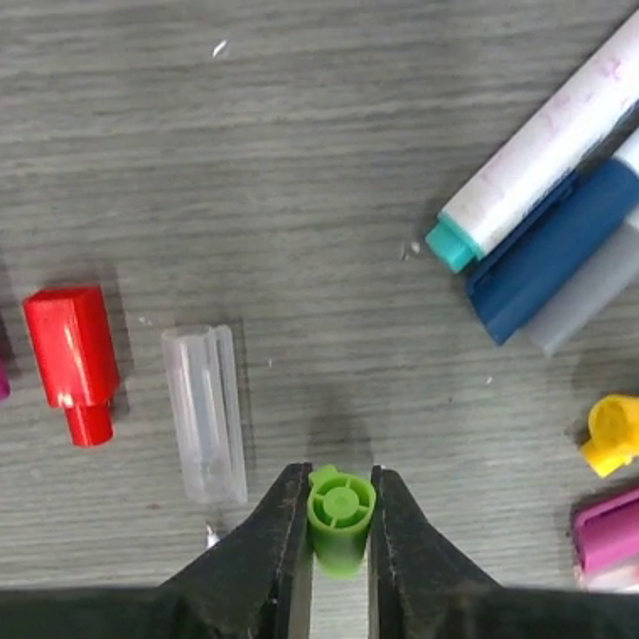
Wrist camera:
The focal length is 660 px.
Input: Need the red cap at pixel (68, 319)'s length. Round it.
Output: 3 centimeters.
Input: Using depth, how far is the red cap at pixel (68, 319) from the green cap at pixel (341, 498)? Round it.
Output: 7 centimeters.
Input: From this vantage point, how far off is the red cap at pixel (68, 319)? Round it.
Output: 13 centimeters.
